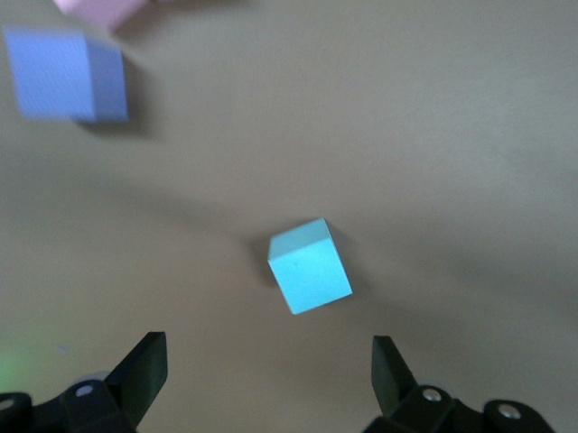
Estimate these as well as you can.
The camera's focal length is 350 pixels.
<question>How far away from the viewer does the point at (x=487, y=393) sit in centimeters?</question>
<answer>43.0</answer>
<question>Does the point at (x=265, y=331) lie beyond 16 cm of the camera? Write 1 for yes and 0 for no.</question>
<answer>1</answer>
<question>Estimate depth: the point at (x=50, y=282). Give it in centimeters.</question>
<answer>38.7</answer>
